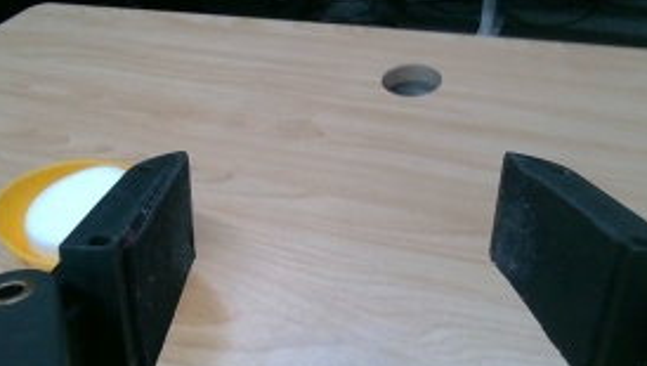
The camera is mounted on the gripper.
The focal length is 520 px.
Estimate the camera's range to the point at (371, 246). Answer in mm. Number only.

310

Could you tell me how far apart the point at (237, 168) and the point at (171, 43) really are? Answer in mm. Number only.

233

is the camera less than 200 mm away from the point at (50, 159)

No

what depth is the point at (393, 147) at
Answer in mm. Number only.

375

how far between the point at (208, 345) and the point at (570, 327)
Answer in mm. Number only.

224

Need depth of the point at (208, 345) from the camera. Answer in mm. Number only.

273

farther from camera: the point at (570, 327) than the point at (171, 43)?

No

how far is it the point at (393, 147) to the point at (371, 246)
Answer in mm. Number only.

93

